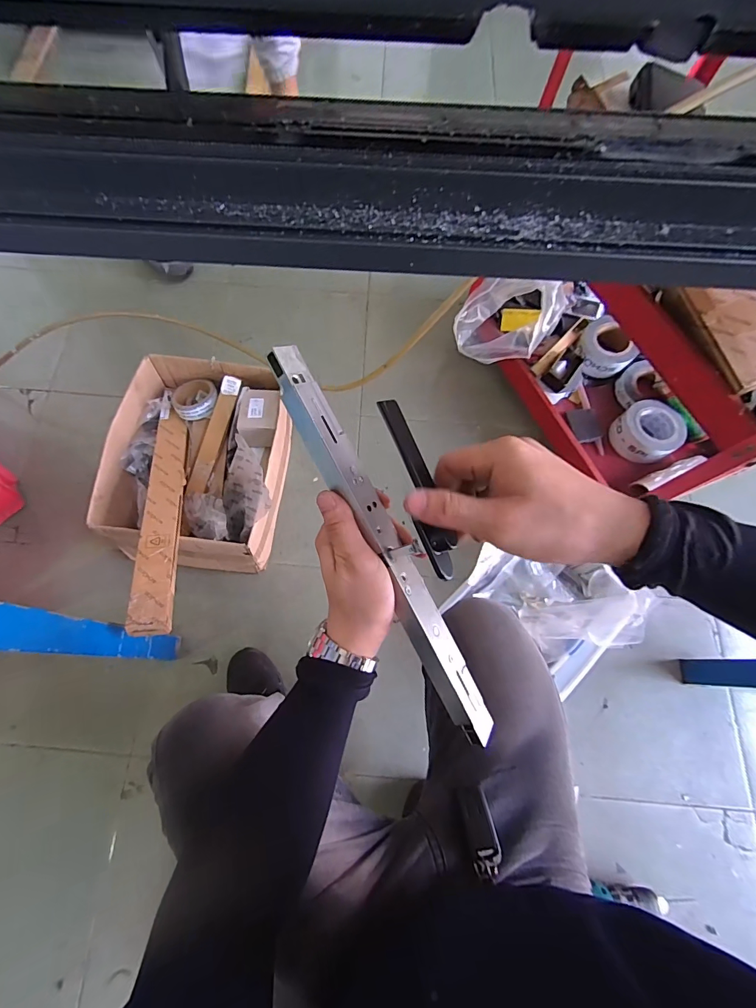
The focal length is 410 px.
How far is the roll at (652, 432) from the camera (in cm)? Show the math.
Opposite edges: (608, 432), (687, 432)
Real span ≈ 18.0 cm
Apparent span = 687 − 608 = 79 px
Depth = focal length × real span / apparent span = 410 × 18.0 / 79 = 93.4 cm
